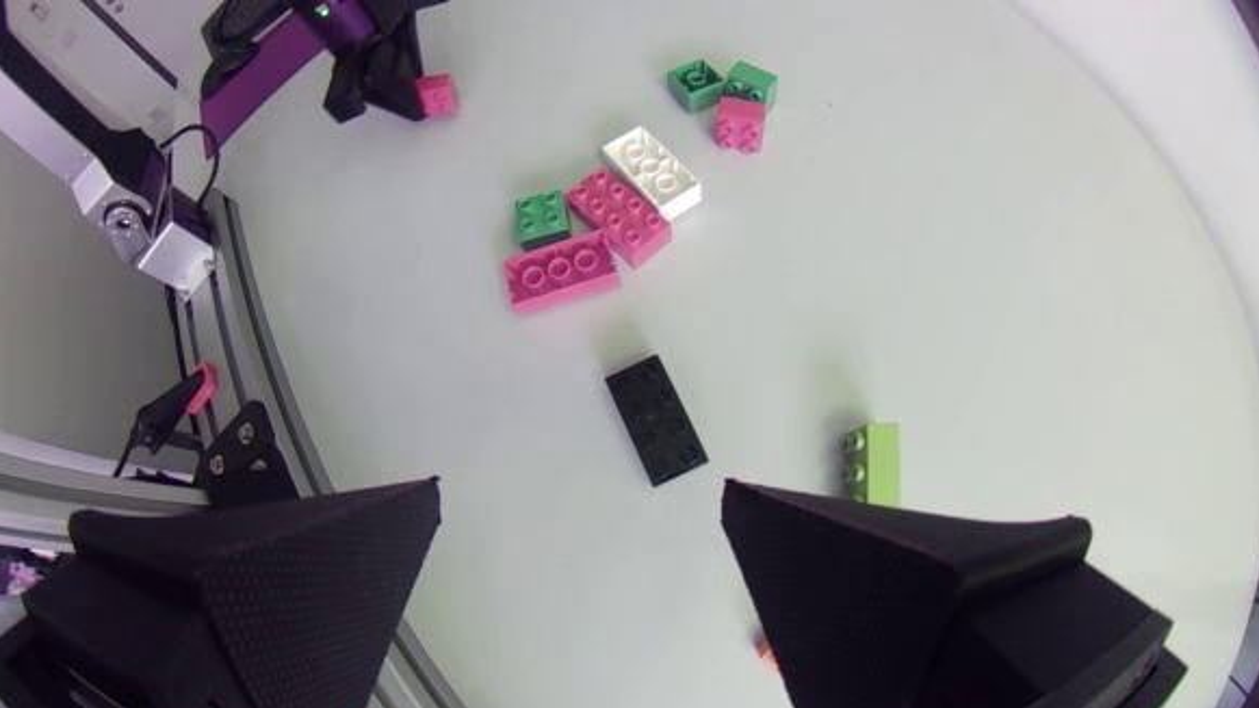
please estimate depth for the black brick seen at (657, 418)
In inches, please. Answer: 9.8 in
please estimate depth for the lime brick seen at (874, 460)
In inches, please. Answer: 8.3 in
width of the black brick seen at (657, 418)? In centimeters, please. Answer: 3.2 cm
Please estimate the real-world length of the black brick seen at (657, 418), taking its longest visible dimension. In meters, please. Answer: 0.063 m
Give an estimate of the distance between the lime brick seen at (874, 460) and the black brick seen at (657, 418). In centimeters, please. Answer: 11.4 cm
